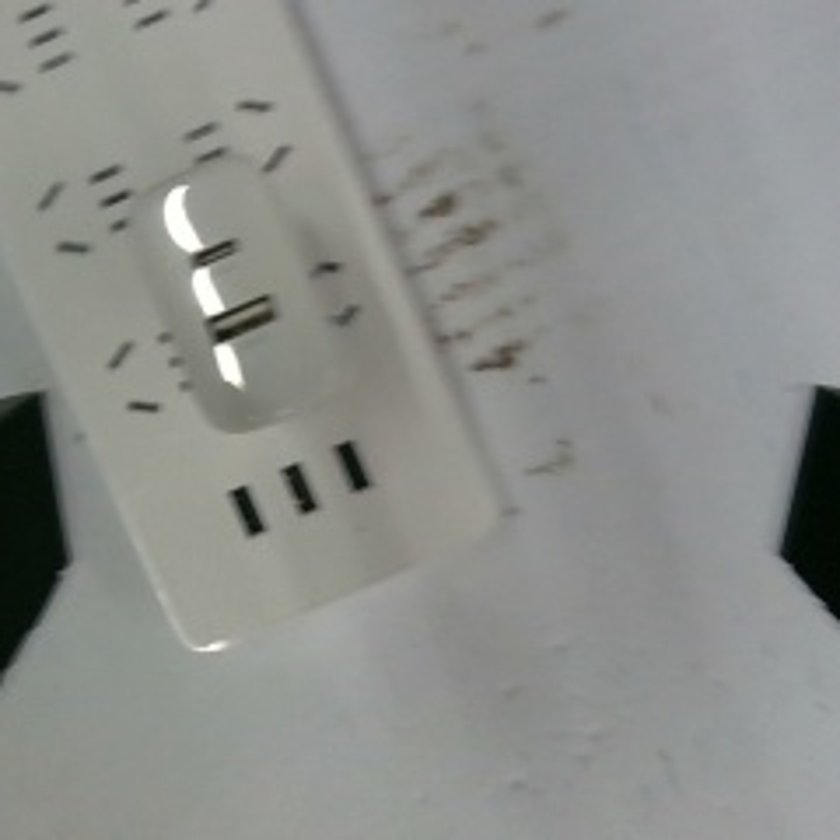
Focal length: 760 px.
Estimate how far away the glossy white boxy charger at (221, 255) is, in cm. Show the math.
True span ≈ 8.7 cm
Edge pixels: (38, 335), (366, 193)
Span in the image = √((366 - 38)² + (335 - 193)²) = 357 px
Depth = focal length × true span / span in the image = 760 × 8.7 / 357 = 18.5 cm
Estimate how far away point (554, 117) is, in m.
0.212
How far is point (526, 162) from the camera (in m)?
0.213
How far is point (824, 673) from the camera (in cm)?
22.0
